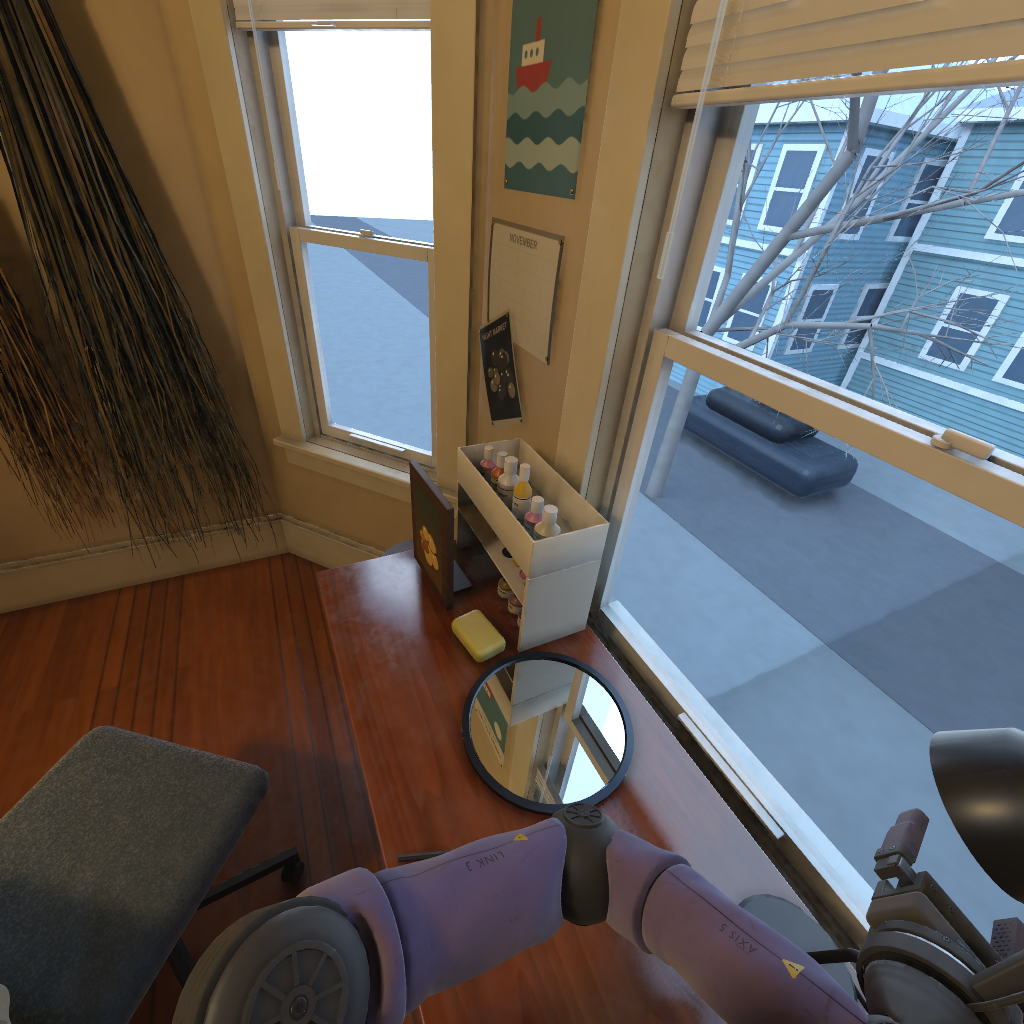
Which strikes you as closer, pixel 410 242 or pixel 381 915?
pixel 381 915

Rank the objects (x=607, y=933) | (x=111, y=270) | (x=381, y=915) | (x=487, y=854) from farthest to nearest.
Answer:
(x=111, y=270) → (x=607, y=933) → (x=487, y=854) → (x=381, y=915)

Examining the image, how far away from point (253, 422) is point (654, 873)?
2031mm

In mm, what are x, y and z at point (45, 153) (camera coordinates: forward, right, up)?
(1212, -1159, 891)

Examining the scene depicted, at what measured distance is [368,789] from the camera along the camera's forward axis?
29.61 inches

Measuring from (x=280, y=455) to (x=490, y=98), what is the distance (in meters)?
1.457

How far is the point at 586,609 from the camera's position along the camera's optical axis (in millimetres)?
1008

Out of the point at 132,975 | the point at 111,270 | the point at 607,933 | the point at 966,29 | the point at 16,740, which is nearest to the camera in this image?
the point at 966,29

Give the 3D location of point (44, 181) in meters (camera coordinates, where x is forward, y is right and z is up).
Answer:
(1.242, -1.191, 0.842)

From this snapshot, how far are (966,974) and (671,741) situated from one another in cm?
60.0

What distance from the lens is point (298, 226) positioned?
60.16 inches

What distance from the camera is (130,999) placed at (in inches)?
29.63

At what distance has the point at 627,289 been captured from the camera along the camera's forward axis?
2.651 ft

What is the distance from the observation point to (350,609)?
1.046 metres

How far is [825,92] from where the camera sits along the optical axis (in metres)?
0.498

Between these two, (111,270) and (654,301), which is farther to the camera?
(111,270)

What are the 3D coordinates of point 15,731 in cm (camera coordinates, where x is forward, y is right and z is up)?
(153.0, -155.7, -68.9)

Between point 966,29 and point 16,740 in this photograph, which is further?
point 16,740

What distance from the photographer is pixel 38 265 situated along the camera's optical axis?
1.431 meters

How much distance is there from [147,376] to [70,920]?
1.523 metres

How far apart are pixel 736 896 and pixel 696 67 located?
1106 mm

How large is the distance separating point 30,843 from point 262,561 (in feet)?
4.694

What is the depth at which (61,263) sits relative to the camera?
1.329 meters
